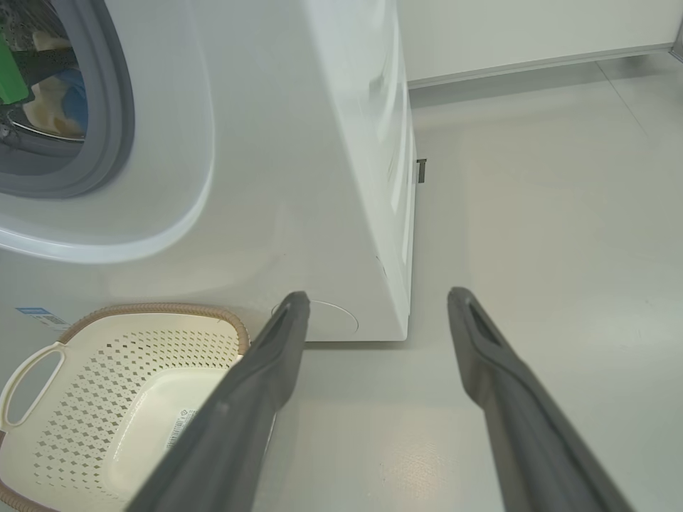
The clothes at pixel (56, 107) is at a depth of 14.5 in.
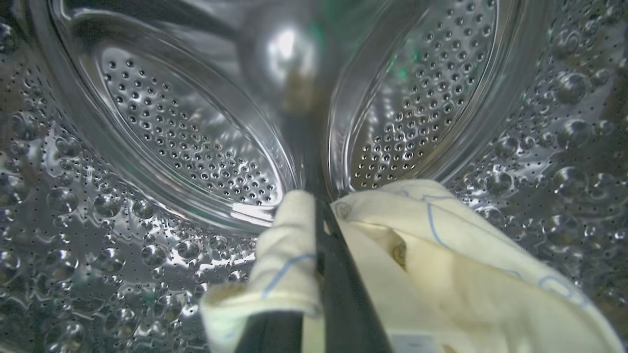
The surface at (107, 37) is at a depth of 9.1 in.
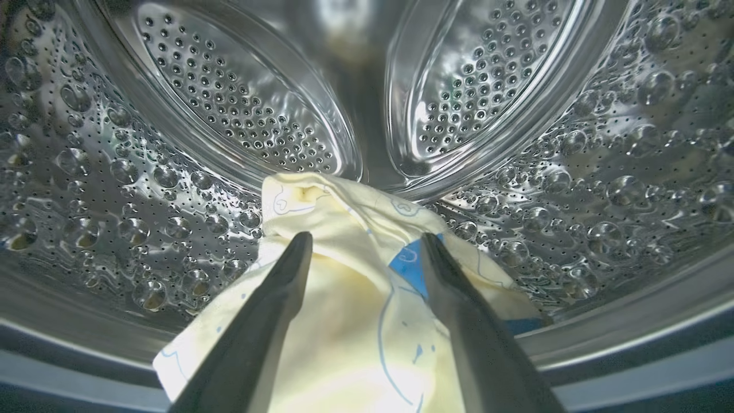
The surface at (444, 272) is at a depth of 3.3 in.
